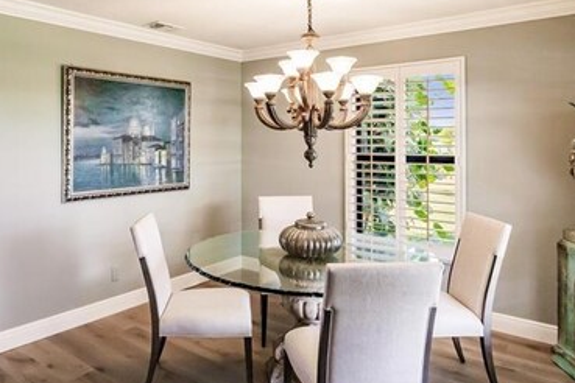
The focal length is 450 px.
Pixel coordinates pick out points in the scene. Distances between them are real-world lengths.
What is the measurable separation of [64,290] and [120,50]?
199 centimetres

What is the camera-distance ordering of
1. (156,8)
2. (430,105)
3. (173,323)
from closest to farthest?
(173,323) → (156,8) → (430,105)

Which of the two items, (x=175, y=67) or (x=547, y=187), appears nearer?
(x=547, y=187)

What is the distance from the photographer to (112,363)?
116 inches

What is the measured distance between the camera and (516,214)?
139 inches

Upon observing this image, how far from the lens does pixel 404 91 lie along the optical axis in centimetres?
382

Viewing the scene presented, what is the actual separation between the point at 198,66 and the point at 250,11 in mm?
1238

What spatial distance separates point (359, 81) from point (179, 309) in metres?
1.67

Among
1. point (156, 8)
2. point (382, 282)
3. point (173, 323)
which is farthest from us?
point (156, 8)

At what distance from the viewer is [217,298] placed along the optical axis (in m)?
2.80

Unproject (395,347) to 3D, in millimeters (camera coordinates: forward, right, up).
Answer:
(1999, 428, -633)

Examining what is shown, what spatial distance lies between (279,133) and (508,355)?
2.61 meters

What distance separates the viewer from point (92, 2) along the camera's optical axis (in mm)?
2867

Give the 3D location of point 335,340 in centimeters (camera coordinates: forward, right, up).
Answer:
(195, 18, -60)

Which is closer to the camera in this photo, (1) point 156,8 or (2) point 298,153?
(1) point 156,8

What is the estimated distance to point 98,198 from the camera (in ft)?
11.5

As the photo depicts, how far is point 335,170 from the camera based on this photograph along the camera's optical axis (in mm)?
4284

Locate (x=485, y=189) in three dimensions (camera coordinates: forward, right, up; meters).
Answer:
(3.62, 1.48, 0.04)

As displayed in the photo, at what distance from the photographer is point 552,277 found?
348 cm

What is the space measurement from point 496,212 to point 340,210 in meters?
1.27

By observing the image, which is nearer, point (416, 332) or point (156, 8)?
point (416, 332)

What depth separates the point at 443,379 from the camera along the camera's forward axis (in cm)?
297

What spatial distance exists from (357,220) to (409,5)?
6.24 ft
